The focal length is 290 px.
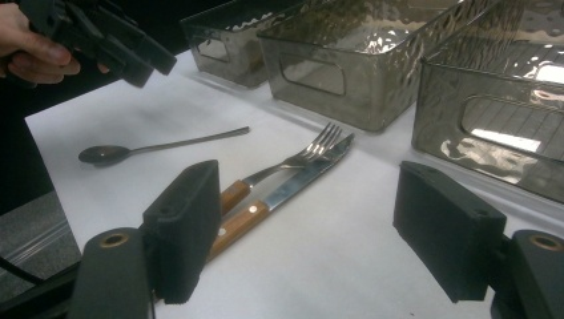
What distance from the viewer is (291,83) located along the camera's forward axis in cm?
30.8

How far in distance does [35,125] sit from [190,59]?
25.5cm

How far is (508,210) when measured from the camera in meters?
0.185

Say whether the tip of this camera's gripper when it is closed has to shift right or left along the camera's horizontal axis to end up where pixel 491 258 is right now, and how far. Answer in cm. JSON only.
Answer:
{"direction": "right", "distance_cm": 4.0}

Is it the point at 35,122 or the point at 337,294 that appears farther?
the point at 35,122

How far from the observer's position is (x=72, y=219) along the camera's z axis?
0.251m

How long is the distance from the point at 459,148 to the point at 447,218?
161 millimetres

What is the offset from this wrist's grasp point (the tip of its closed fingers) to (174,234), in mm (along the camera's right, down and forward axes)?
(-33, 10, -47)

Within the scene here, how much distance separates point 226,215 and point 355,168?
111 millimetres

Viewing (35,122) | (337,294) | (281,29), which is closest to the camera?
(337,294)

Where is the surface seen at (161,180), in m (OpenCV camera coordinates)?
(-0.113, 0.019, 0.271)

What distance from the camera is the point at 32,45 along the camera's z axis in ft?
0.861

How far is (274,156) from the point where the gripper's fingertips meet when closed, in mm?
158

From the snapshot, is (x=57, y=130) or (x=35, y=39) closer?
(x=35, y=39)

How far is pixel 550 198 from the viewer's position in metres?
0.182

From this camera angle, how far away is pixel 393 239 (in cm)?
18.4

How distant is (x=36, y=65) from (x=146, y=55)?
0.333ft

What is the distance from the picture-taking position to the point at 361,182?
226 millimetres

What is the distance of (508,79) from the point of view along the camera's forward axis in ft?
0.529

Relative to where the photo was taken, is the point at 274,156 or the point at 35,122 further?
the point at 35,122

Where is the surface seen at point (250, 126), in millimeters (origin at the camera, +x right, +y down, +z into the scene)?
(-34, -36, 315)

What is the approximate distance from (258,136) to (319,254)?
0.149 metres

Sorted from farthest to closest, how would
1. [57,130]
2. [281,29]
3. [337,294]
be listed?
[57,130], [281,29], [337,294]

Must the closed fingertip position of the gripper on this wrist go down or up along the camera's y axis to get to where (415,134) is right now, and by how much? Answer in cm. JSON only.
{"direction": "up", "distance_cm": 2.6}

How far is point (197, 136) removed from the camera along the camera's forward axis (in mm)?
320

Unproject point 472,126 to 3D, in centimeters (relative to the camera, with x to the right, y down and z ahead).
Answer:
(12.8, -2.2, 19.3)

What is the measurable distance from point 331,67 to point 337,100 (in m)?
0.033
